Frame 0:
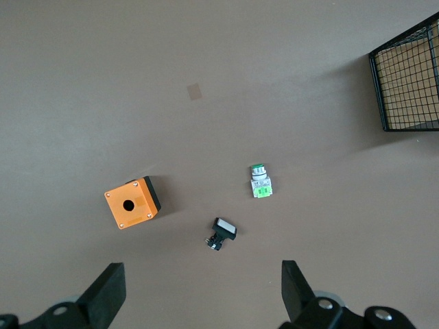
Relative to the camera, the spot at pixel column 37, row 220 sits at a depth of 57.5 centimetres.
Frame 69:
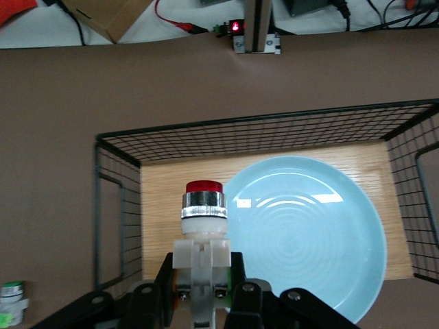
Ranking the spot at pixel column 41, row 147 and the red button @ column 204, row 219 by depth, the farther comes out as the spot at pixel column 41, row 147.
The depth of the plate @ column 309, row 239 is 28.8 centimetres.
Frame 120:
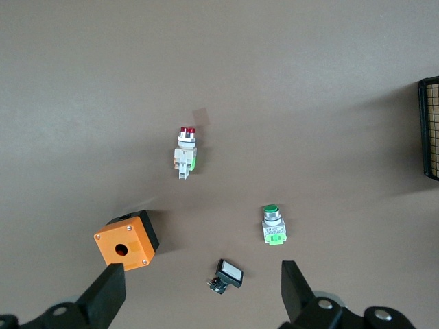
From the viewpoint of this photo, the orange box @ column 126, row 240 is 42.9 centimetres away.
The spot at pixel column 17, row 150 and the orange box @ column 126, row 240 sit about 26.3 centimetres from each other.
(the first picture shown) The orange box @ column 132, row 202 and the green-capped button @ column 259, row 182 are 24.7 centimetres apart.
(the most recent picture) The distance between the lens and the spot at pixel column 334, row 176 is 45.0 centimetres.
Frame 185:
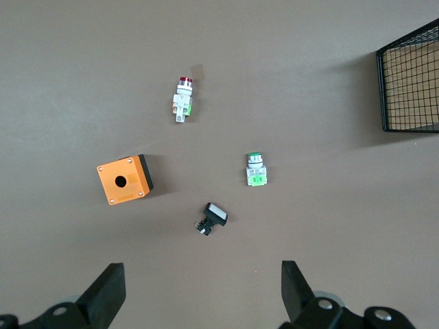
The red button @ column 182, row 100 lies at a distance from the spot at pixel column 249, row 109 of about 13.1 centimetres.
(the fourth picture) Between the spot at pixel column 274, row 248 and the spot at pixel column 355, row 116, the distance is 31.8 centimetres.
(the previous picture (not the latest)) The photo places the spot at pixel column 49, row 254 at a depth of 51.8 centimetres.
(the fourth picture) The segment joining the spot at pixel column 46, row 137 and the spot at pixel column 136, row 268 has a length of 33.8 centimetres.
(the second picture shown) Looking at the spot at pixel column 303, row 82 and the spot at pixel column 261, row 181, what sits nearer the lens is the spot at pixel column 261, row 181.
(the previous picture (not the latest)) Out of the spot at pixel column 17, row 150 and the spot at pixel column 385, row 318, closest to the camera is the spot at pixel column 385, row 318.
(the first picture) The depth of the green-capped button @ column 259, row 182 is 52.2 centimetres.
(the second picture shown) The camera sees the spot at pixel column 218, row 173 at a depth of 30.6 centimetres.
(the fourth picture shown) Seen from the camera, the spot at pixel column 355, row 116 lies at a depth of 52.3 centimetres.
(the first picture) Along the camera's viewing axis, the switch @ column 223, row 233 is 53.4 centimetres out.
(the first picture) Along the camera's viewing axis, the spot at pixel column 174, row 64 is 52.2 centimetres out.
